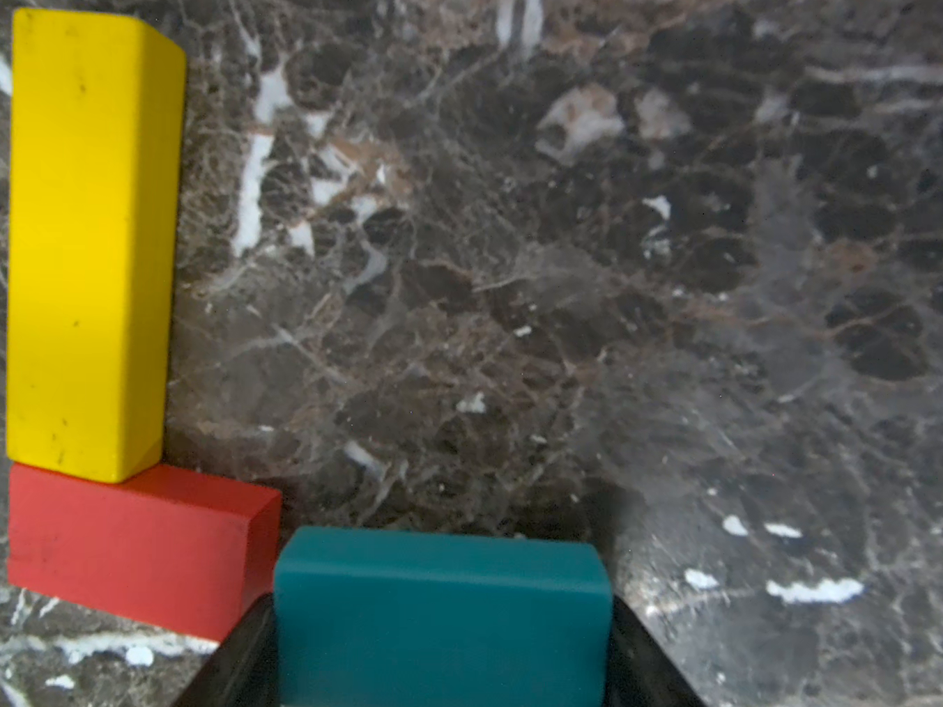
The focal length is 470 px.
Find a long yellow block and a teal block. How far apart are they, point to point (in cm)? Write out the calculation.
Long yellow block: at (100, 74), depth ~ 9.4 cm
Teal block: at (425, 625), depth ~ 8.4 cm
Gap in the image plane ~ 11.7 cm
Depth gap = 9.4 - 8.4 = 1.0 cm
Total distance = sqrt(gap in the image plane**2 + depth gap**2) = sqrt(11.7**2 + 1.0**2) = 11.7 cm
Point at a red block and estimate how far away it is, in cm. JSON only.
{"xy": [160, 547], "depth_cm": 10.3}
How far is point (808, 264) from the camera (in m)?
0.092
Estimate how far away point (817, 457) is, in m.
0.095
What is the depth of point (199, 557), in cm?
10.2
